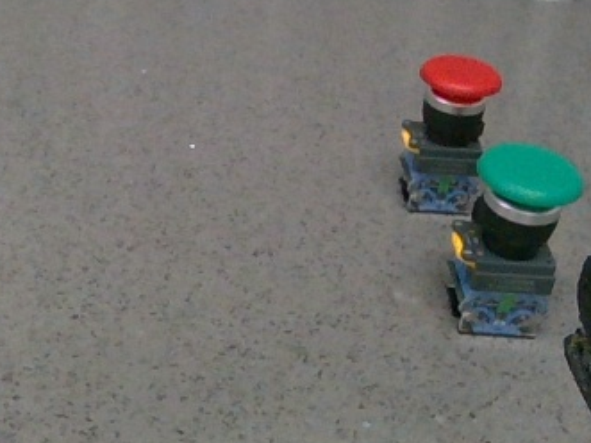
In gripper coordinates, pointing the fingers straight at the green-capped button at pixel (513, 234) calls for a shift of 4.3 in to the right and 4.1 in down.
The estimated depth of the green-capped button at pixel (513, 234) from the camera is 10.7 in.
